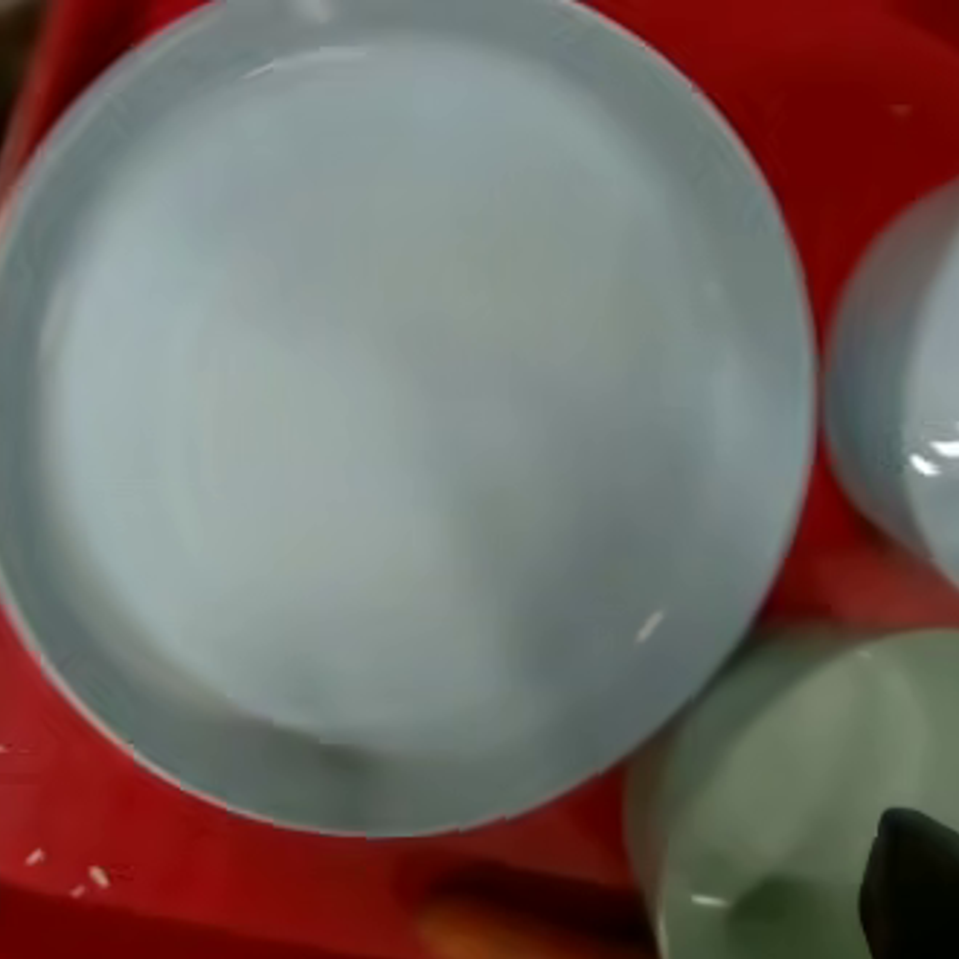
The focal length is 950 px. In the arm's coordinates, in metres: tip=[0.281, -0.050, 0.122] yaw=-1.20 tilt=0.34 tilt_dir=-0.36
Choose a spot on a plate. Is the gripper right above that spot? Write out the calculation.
Plate: pixel (387, 408)
Where the gripper would land: (282, 558)
Offset right in the picture ≈ 0.025 m
Offset up in the picture ≈ 0.034 m
Picture right, in the arm's axes = (cos(yaw), sin(yaw)) = (cos(-1.20), sin(-1.20)) = (0.362, -0.932)
Picture up, in the arm's axes = (-sin(yaw), cos(yaw)) = (0.932, 0.362)
Move = offset right · picture right + offset up · picture up = 0.025 · (0.362, -0.932) + 0.034 · (0.932, 0.362) = (0.041, -0.011) m
Target = tip + move = (0.281, -0.050) + (0.041, -0.011) = (0.322, -0.061) m
Distance to move = √(0.041² + (-0.011)²) = 0.042 m
Lined up (within 0.02 m)? 0.042 ≥ 0.02, so no
